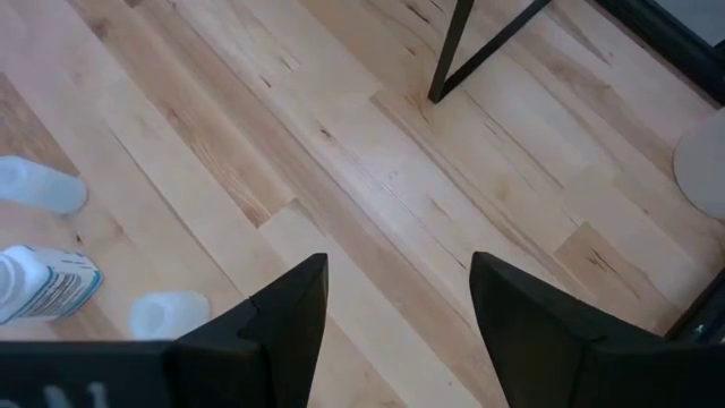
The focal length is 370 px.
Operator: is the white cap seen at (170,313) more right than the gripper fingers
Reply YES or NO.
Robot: NO
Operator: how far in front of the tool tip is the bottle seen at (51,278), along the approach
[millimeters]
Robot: 132 mm forward.
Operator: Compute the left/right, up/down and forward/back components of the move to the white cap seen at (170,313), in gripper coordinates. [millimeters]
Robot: It's 145 mm to the left, 100 mm down and 113 mm forward in the gripper's frame.
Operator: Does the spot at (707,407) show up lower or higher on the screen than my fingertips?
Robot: In the photo, the spot at (707,407) appears lower than the fingertips.
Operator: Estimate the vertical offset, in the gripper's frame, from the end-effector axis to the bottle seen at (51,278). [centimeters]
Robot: For the arm to point straight at the bottle seen at (51,278), its up/down shift in the tool frame is 8.5 cm down.
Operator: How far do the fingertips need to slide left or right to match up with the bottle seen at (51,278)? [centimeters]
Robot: About 23.8 cm to the left.
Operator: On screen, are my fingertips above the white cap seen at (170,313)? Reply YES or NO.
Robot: YES.
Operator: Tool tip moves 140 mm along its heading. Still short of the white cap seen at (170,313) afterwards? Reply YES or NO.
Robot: NO
